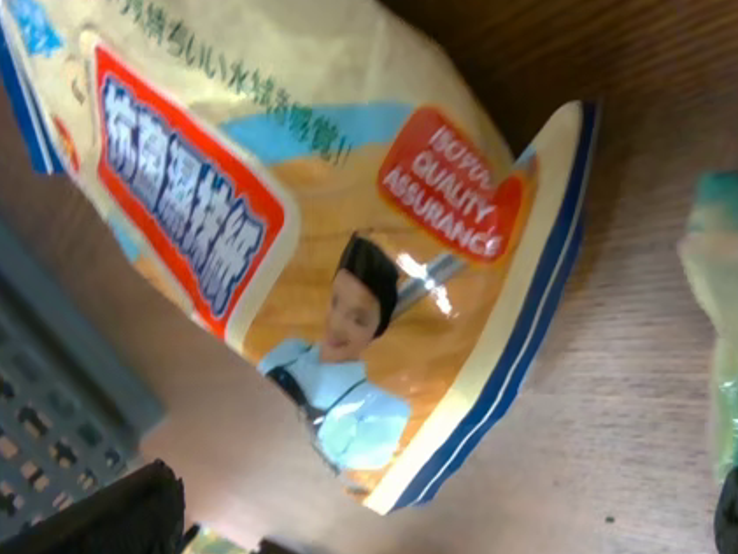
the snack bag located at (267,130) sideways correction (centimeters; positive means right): -4.0
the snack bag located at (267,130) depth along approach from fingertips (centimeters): 5.7
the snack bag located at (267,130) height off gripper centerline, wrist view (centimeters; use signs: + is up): +5.0
